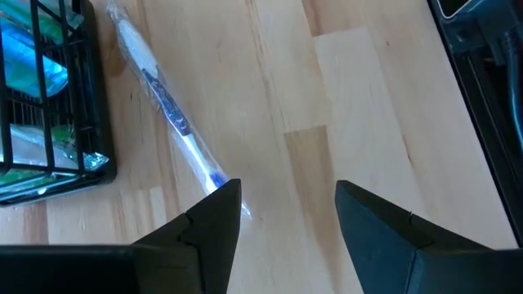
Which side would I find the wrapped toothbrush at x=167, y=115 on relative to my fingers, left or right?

left

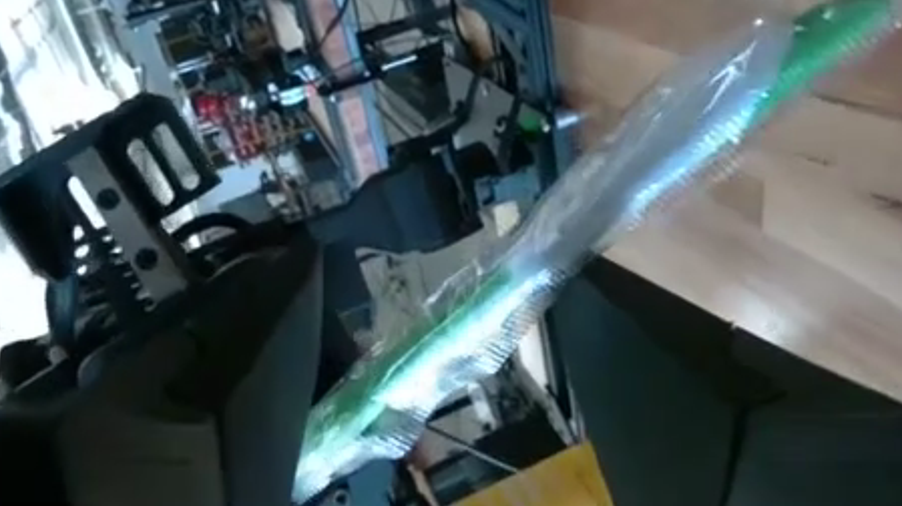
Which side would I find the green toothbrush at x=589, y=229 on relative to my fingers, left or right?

right

